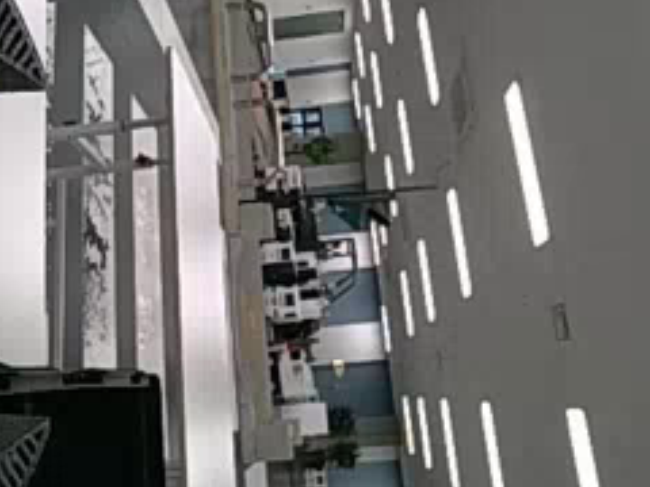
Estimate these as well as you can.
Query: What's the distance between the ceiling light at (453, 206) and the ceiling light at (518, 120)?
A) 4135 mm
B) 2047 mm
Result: B
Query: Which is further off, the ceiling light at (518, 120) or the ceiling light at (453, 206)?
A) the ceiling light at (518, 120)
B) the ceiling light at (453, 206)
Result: B
